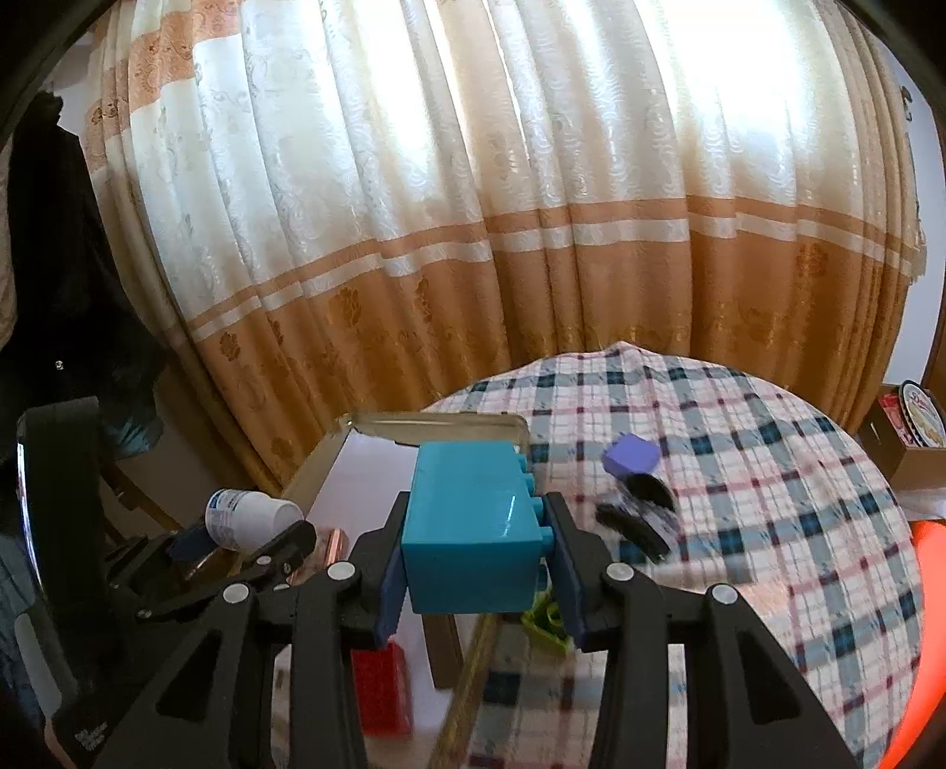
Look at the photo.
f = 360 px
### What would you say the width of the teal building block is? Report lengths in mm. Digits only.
39

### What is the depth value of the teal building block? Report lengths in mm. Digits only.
92

